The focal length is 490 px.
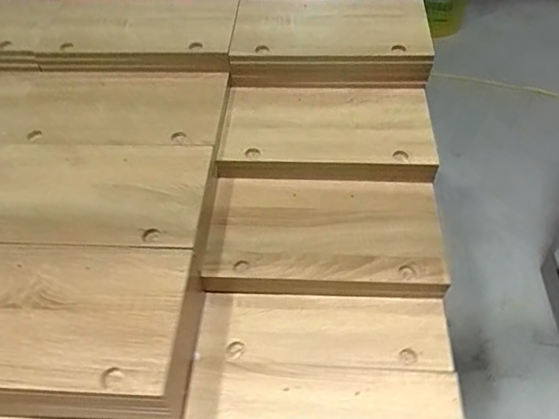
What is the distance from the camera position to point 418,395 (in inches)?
25.51

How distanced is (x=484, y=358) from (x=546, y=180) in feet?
2.10

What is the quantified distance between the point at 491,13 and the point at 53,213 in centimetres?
220.6

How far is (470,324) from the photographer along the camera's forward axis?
1293 millimetres

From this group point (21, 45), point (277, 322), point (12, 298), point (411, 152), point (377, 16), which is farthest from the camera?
point (21, 45)

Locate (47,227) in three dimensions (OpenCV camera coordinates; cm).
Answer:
(-34.9, 2.6, 72.9)

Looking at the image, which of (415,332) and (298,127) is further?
(298,127)

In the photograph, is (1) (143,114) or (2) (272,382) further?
(1) (143,114)

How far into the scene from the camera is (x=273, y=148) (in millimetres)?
856

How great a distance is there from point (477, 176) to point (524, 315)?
48.3 centimetres

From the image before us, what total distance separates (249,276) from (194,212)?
0.13m

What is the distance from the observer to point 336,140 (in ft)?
2.85

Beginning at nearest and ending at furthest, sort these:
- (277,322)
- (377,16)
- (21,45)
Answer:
(277,322) → (377,16) → (21,45)

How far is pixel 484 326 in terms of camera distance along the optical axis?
129.3 cm

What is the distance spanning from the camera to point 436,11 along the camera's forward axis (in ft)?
7.20

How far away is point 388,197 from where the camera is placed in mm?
804

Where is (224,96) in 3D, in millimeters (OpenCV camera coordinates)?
(-106, -217, 936)

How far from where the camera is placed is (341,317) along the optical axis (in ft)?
2.38

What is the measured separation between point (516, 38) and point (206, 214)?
84.36 inches

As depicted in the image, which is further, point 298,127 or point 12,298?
point 298,127

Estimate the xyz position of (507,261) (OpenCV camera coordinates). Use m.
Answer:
(0.675, 0.154, 1.437)

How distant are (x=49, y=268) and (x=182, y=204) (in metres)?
0.20

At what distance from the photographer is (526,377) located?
3.958 ft
